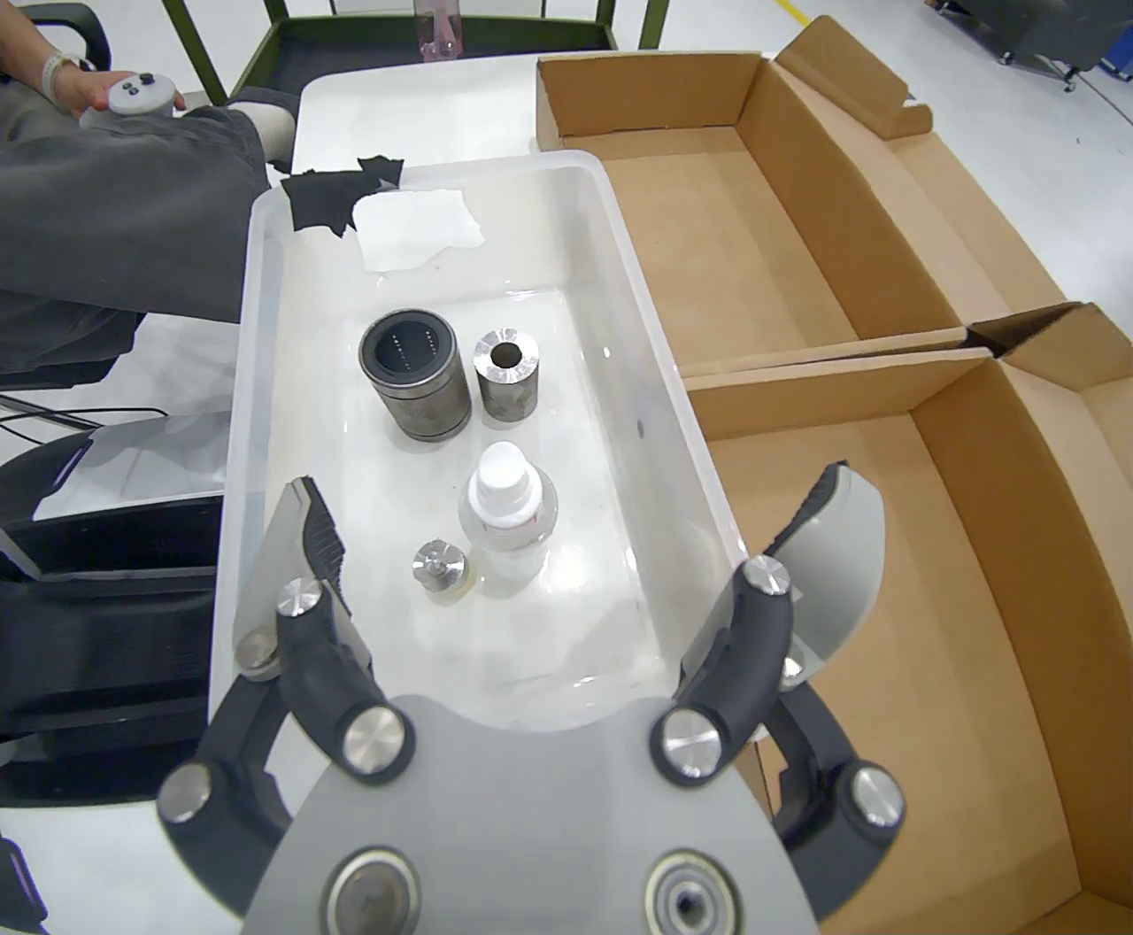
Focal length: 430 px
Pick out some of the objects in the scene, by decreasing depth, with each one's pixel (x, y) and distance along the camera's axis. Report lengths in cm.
pink bottle: [439, 27]; 65.0 cm
cardboard box: [828, 281]; 34.3 cm
white paper piece: [397, 230]; 26.2 cm
metal cylinder: [411, 359]; 25.9 cm
metal cylinder: [506, 360]; 25.8 cm
white plastic bin: [646, 539]; 25.0 cm
black tape: [317, 198]; 23.3 cm
small metal knob: [440, 566]; 20.2 cm
small metal knob: [766, 574]; 8.3 cm
small metal knob: [878, 797]; 6.2 cm
small metal knob: [181, 796]; 5.9 cm
small metal knob: [689, 742]; 5.5 cm
small metal knob: [374, 738]; 5.5 cm

